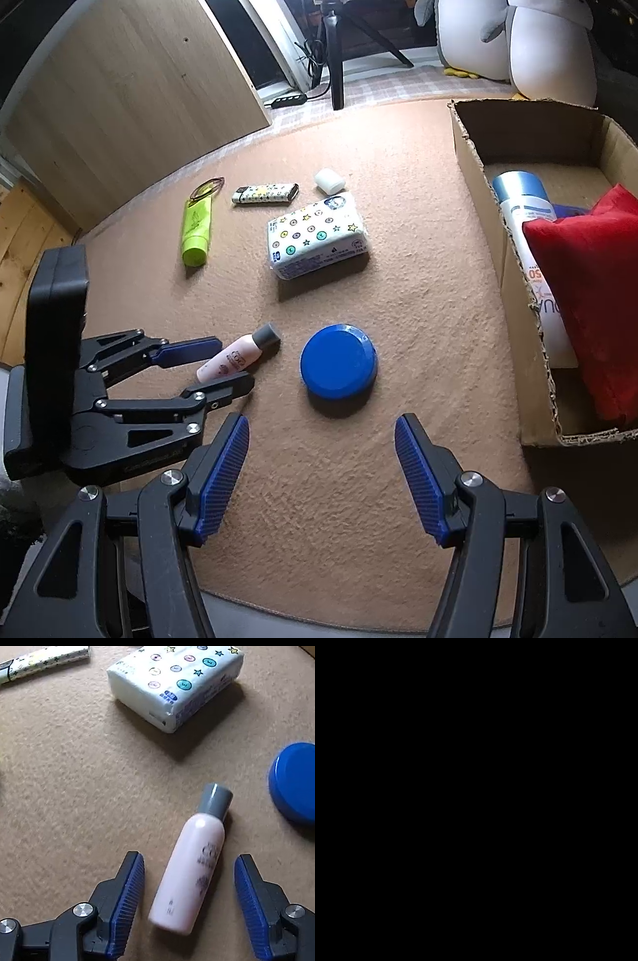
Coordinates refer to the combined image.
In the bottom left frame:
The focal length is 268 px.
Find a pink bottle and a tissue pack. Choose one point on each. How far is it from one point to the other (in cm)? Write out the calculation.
Pink bottle: at (193, 874), depth: about 10.9 cm
Tissue pack: at (174, 675), depth: about 13.9 cm
Offset across the image: about 10.0 cm
Depth offset = 13.9 - 10.9 = 3.0 cm
Straight-line distance = sqrt(offset across the image^2 + depth offset^2) = sqrt(10.0^2 + 3.0^2) = 10.4 cm
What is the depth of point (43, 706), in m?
0.158
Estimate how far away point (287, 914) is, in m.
0.076
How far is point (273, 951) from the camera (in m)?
0.065
